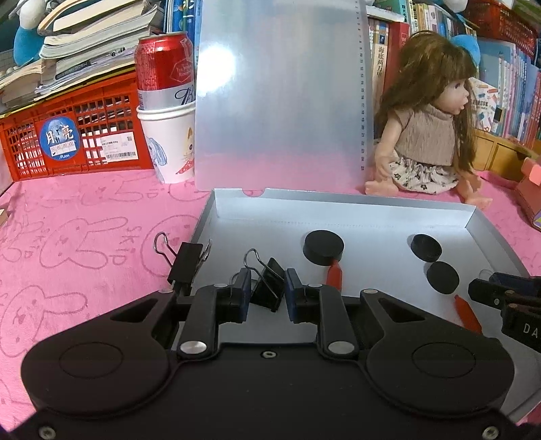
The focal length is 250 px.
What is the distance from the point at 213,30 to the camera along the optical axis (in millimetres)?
249

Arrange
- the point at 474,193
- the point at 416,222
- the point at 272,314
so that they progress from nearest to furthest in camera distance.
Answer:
the point at 272,314
the point at 416,222
the point at 474,193

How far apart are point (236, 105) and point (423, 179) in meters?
0.284

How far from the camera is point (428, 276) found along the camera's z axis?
0.186 metres

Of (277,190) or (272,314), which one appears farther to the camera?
(277,190)

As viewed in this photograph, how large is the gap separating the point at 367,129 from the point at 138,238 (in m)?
0.303

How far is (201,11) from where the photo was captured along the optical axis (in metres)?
0.238

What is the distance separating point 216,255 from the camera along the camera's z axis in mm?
203

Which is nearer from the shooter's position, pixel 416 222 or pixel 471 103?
pixel 416 222

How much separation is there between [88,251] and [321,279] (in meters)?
0.219

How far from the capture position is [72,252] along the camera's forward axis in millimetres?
198

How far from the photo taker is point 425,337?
0.056 m

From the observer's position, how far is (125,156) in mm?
333

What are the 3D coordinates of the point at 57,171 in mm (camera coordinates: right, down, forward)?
(-383, -76, 333)

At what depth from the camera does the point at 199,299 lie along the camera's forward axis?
85 mm

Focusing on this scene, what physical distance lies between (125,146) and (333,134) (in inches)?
11.70

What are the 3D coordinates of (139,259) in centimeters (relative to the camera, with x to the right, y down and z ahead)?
(-11.4, 4.1, 20.0)

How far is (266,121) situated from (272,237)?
5.89 inches

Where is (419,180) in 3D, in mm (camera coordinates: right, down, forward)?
(223, -49, 326)

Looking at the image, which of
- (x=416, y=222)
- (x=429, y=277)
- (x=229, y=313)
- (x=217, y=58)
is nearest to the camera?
(x=229, y=313)

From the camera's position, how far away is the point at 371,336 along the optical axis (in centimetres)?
7.2

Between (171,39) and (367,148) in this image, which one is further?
(367,148)

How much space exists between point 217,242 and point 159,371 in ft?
0.555
